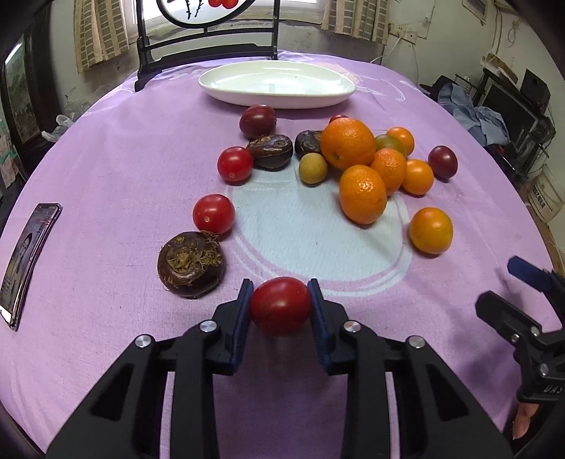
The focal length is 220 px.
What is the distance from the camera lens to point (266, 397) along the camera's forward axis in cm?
9.2

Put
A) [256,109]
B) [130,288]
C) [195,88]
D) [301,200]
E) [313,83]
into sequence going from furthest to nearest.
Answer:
[313,83] > [195,88] > [256,109] > [301,200] > [130,288]

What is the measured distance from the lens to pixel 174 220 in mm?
154

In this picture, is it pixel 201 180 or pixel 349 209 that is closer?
pixel 349 209

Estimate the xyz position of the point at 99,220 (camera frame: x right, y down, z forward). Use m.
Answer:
(-0.165, -0.011, 0.149)

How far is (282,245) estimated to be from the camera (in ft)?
0.481

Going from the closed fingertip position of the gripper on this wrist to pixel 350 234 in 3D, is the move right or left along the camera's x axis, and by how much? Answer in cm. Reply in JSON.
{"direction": "right", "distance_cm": 5.2}

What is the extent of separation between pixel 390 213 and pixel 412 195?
0.045m

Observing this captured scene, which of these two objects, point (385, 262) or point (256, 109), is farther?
point (256, 109)

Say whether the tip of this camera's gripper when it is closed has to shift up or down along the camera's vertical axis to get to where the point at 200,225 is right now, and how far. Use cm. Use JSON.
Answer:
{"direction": "up", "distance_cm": 3.9}

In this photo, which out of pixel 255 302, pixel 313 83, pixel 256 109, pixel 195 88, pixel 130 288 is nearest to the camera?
pixel 255 302

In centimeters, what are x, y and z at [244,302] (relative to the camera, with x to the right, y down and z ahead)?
(-1.6, 3.2, 9.6)

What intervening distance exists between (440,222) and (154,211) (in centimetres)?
22.4

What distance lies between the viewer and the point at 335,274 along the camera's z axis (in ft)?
0.444

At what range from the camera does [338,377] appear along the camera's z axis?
0.323 ft

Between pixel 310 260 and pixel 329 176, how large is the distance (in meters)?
0.089

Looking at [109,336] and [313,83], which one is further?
[313,83]

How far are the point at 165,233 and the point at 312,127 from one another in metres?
0.202

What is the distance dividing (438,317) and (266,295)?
0.415 ft

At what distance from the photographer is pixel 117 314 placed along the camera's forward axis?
109 mm

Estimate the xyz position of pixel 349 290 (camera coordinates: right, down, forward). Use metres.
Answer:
(0.044, 0.037, 0.129)

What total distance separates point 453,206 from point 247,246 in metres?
0.223

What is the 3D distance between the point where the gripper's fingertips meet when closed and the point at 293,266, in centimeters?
1.8

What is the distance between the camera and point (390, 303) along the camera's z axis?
4.90 inches

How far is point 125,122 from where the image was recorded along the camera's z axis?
0.814 feet

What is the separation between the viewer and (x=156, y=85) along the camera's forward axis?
0.347m

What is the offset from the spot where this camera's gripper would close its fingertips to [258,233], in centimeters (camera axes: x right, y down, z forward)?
(-1.4, -3.4, 2.0)
